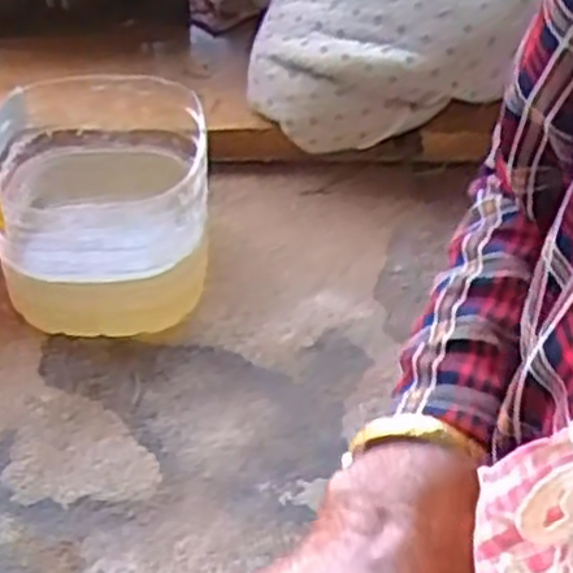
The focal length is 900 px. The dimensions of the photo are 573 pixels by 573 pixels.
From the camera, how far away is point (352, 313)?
3.624 ft

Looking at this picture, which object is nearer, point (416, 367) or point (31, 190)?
point (416, 367)

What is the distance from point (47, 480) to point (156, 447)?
0.122 meters

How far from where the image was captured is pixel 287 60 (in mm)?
1202

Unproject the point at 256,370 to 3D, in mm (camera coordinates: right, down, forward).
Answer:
(-35, 98, 1037)

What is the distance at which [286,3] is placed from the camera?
1.238 metres

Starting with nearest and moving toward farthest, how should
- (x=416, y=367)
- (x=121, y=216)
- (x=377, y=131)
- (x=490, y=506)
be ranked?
1. (x=490, y=506)
2. (x=416, y=367)
3. (x=121, y=216)
4. (x=377, y=131)

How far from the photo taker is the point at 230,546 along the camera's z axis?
0.866 metres

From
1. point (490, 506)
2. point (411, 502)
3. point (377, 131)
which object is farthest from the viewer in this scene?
point (377, 131)

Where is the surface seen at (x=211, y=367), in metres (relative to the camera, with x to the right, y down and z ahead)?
(-0.087, 0.094, 1.033)

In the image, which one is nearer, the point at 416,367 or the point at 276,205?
the point at 416,367

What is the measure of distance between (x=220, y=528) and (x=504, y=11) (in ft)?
2.288

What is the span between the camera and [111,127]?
1174 mm

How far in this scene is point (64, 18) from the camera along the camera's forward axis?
56.95 inches

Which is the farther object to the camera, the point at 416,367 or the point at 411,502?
the point at 416,367

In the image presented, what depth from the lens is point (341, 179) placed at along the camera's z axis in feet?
4.190

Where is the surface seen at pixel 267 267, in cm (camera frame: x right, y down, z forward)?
(-2.6, -2.4, 115.9)

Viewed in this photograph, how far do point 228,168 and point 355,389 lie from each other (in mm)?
386

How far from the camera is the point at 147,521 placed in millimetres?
881

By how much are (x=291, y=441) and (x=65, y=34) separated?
87.2 centimetres

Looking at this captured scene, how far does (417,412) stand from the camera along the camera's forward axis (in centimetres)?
33.3

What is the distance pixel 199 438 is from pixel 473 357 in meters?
0.651

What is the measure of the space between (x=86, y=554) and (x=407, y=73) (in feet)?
2.289
